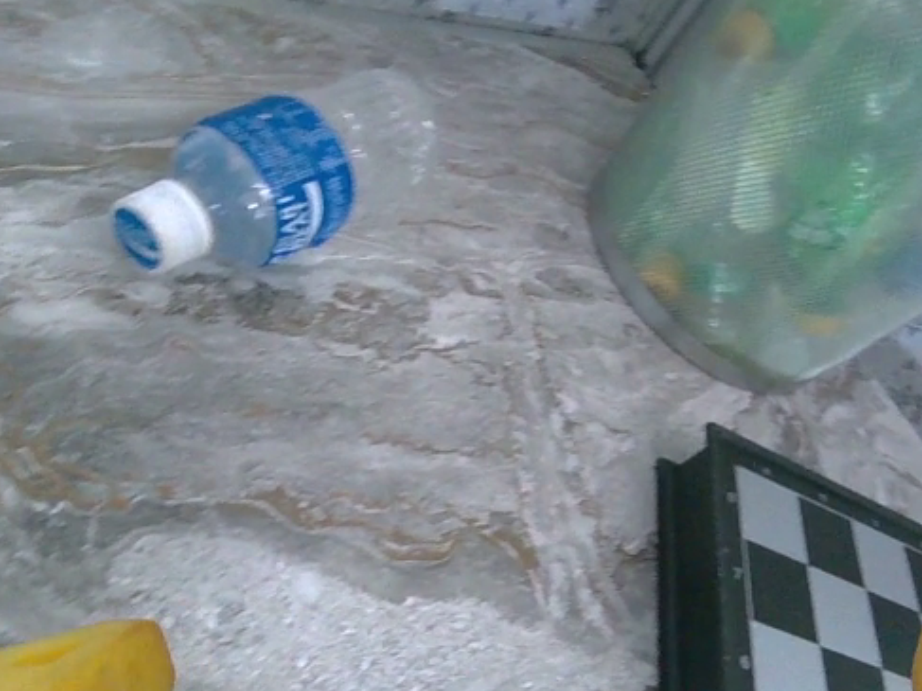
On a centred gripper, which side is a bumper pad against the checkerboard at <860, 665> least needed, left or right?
Left.
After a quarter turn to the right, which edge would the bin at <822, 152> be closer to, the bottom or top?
Bottom.
